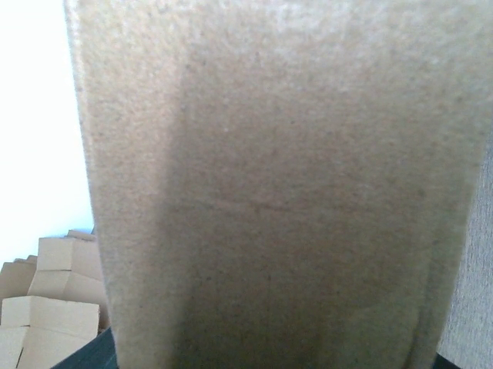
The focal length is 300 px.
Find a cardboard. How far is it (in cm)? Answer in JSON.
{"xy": [75, 319], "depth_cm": 42.8}
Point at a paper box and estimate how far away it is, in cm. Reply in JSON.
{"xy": [28, 347], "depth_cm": 47.0}
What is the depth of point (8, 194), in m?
0.491
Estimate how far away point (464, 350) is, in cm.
21.0
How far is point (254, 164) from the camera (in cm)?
5.6
